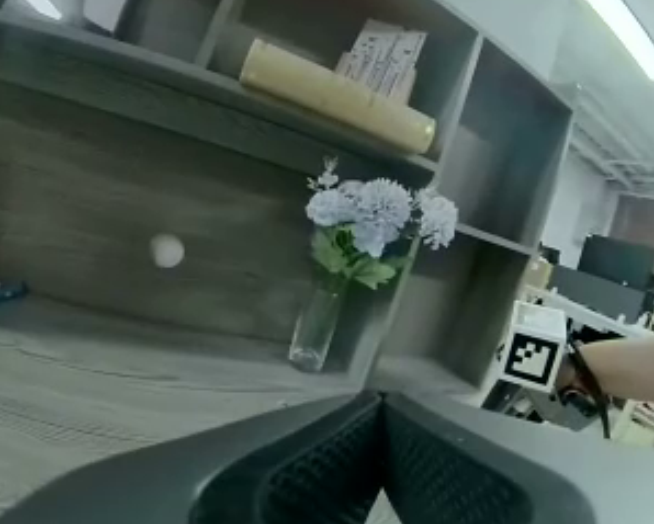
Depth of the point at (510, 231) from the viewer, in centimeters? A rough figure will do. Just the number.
56
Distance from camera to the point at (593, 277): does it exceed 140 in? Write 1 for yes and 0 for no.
0
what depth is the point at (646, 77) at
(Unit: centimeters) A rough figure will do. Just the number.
180
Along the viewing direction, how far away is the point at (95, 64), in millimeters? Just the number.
335
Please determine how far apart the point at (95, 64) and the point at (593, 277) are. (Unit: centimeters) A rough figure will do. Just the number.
287
